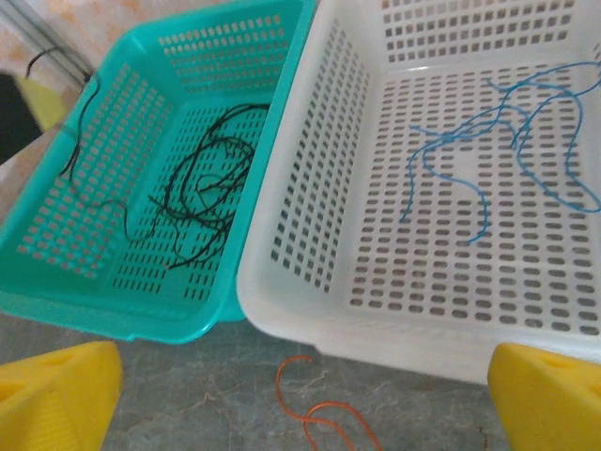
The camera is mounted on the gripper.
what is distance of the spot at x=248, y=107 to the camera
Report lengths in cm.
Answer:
46.0 centimetres.
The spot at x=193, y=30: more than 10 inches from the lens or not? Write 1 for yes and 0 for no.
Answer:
1
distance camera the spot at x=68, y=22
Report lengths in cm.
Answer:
60.4 centimetres.
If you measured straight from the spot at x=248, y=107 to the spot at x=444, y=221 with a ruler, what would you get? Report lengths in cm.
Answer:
28.1 centimetres.
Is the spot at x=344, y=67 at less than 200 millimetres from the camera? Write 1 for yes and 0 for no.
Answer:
0
